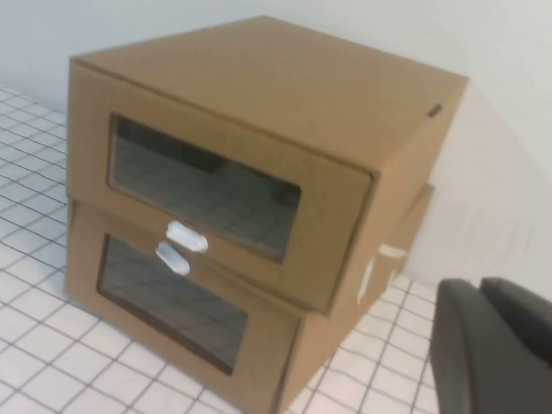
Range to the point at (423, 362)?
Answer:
About 65.1 cm.
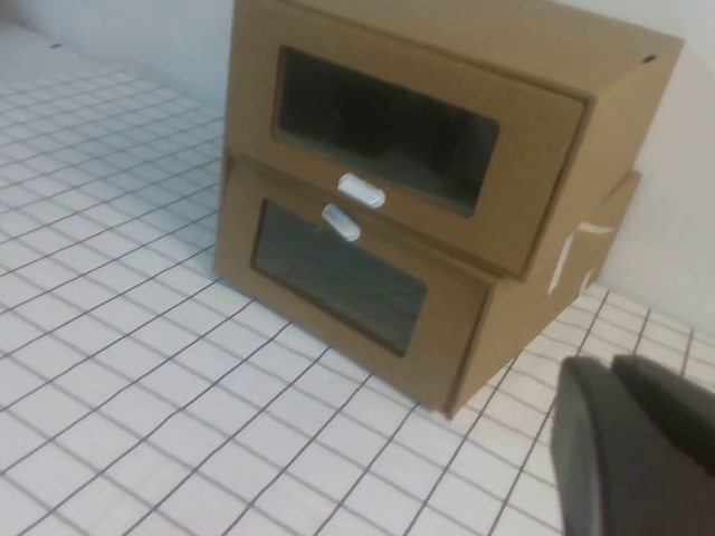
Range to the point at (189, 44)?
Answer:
About 111.1 cm.
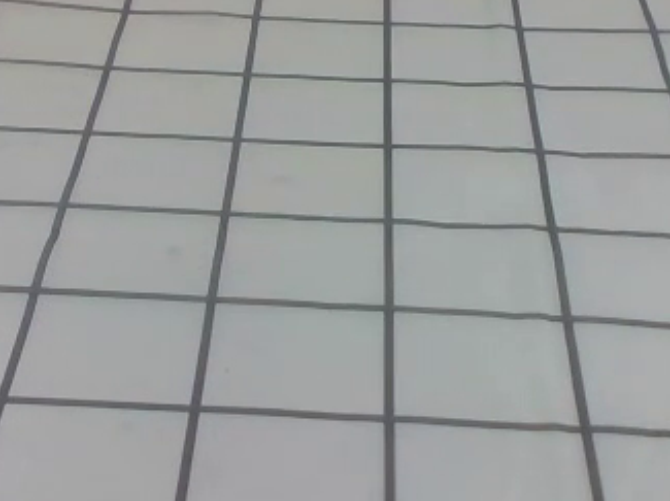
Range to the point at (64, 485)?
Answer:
About 28.3 cm.
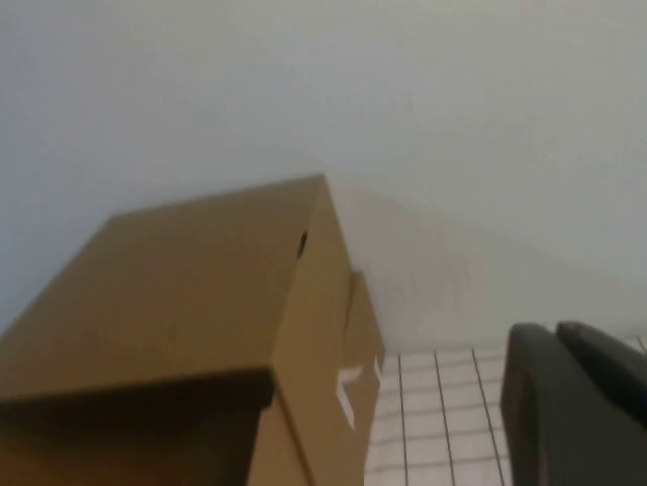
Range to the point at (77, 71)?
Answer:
About 60.1 cm.
